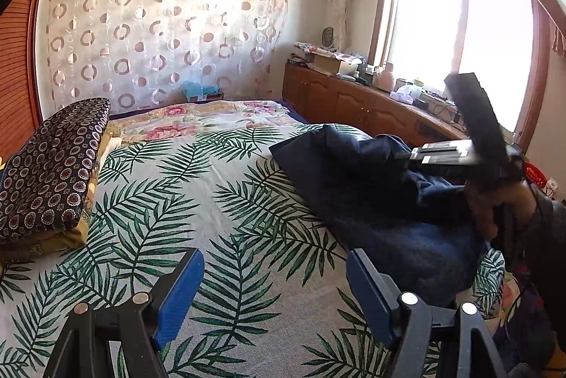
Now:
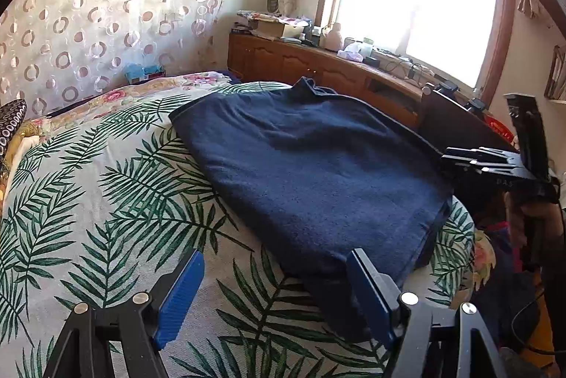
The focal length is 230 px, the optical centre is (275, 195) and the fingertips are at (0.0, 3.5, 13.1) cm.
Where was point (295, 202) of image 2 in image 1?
[381, 233]
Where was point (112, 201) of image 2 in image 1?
[233, 217]
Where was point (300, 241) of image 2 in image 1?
[386, 262]
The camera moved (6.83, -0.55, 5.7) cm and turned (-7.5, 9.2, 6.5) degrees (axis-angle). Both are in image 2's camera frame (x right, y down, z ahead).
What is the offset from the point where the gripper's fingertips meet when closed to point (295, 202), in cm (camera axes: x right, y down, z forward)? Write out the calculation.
Same point in image 1: (381, 233)
Lens distortion: too large to triangulate
Estimated depth ~ 17.3 cm
Right of the camera = (x - centre x) * depth / focal length = (295 - 275) * 17.3 / 230 = 1.5 cm
Down from the camera = (y - centre y) * depth / focal length = (202 - 195) * 17.3 / 230 = 0.5 cm
Offset = (right, down, depth) - fingertips = (1.5, 0.5, 17.3) - (0.0, 3.5, 13.1) = (1.5, -3.0, 4.2) cm
Between the fingers? no
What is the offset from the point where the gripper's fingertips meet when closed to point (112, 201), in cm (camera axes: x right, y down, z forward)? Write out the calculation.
Same point in image 1: (233, 217)
Lens distortion: too large to triangulate
Estimated depth ~ 17.0 cm
Right of the camera ~ -14.8 cm
Down from the camera ~ 0.5 cm
Offset = (right, down, depth) - fingertips = (-14.8, 0.5, 17.0) - (0.0, 3.5, 13.1) = (-14.8, -3.0, 3.9) cm
Between the fingers? no
